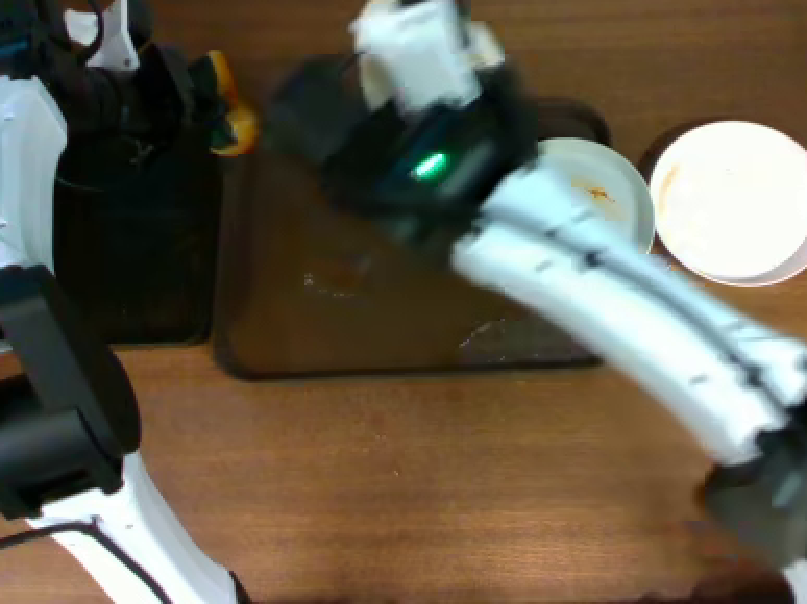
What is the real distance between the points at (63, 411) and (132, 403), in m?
0.054
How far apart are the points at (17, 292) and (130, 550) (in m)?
0.194
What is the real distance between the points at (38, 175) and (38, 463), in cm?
17.5
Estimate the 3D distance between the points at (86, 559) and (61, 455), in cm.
10.2
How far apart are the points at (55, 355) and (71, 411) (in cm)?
3.7
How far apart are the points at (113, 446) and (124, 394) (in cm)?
3.9
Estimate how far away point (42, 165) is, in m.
0.591
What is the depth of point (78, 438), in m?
0.510
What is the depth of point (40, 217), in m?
0.561
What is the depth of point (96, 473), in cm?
52.7
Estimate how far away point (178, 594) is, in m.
0.621
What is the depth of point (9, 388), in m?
0.517
